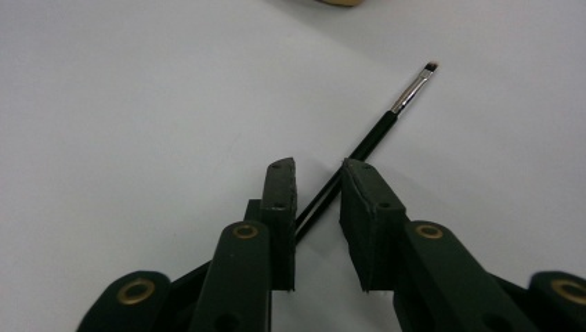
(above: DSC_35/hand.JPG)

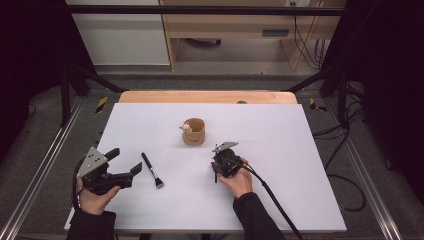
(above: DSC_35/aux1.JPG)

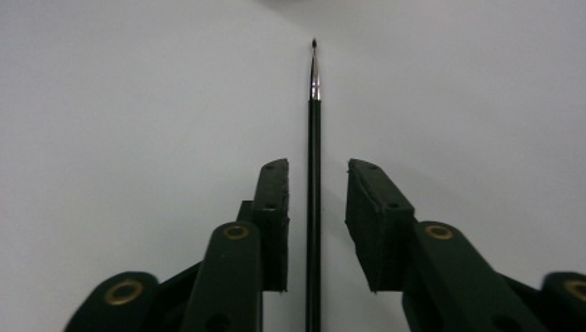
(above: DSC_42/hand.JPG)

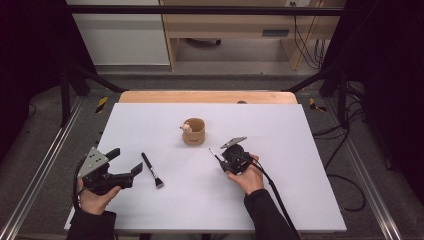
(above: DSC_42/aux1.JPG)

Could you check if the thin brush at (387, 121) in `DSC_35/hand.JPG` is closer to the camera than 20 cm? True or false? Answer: true
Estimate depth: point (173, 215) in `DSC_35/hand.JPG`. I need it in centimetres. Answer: 11.1 cm from the camera.
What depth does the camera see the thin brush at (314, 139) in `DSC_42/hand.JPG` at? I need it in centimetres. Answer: Somewhere near 13.9 cm.
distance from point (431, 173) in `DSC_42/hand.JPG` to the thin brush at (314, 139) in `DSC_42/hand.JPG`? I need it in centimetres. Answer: Looks like 5.5 cm.
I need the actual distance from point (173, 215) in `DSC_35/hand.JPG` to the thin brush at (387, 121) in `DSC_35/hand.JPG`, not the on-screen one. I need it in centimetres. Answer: 9.2 cm or so.
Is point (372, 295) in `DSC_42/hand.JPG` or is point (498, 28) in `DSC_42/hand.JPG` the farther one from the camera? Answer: Point (498, 28) in `DSC_42/hand.JPG` is the farther one.
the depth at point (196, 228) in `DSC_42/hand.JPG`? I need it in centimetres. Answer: 12.7 cm, roughly.
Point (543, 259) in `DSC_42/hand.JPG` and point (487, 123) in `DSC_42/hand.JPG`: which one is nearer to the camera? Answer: It looks like point (543, 259) in `DSC_42/hand.JPG` is nearer.
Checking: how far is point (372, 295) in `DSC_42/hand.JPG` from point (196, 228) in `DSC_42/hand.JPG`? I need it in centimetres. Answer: Straight line: 7.7 cm.
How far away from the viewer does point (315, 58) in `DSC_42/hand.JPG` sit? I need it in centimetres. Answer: Estimated at 15.4 cm.
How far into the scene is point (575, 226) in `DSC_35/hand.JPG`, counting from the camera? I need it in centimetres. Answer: The depth is 10.9 cm.
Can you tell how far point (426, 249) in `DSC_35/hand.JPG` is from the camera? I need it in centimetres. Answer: Approximately 6.2 cm.
